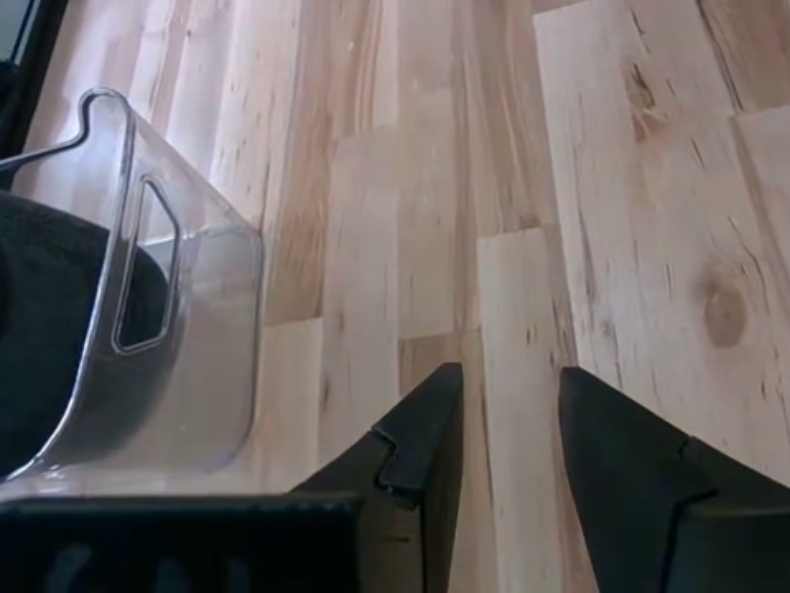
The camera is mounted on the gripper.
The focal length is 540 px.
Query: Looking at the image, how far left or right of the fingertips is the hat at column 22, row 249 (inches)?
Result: It's 9.6in to the left.
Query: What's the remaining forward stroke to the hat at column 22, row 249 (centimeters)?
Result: Around 16.6cm to go.
